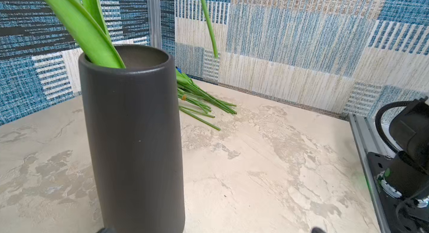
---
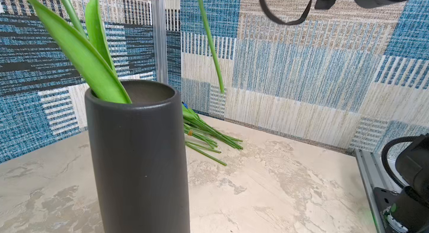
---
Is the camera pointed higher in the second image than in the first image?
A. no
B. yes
B
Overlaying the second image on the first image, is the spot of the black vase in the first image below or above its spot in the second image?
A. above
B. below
A
